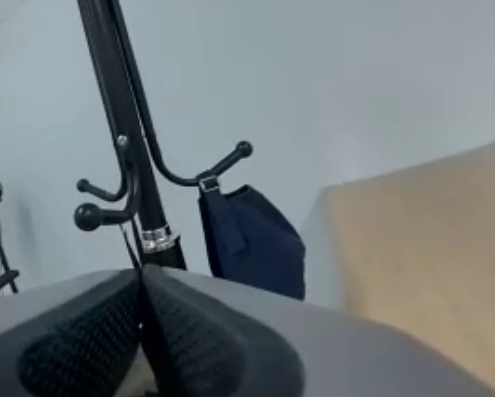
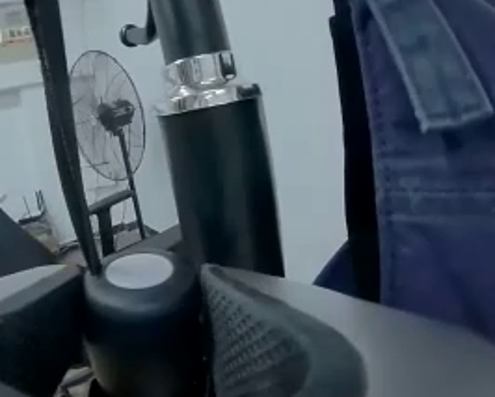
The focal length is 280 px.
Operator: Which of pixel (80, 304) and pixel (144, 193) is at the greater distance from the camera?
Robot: pixel (144, 193)
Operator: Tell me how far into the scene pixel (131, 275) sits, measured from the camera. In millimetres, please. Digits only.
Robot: 102
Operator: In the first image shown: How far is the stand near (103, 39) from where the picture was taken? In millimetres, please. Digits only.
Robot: 264
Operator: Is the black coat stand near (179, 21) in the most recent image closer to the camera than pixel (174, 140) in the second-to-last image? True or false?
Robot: true
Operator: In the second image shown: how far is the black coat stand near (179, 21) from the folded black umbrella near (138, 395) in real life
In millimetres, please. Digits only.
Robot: 165
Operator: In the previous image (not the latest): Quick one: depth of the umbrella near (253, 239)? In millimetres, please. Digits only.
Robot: 349
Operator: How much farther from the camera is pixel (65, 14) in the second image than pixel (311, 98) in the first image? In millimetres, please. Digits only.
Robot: 710
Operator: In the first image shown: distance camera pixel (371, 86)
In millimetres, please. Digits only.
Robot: 1057
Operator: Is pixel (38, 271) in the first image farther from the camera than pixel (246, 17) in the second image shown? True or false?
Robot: true
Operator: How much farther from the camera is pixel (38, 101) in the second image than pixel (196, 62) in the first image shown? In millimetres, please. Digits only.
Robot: 703
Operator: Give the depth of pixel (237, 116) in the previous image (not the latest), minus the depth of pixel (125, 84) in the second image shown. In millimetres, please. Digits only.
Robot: -646
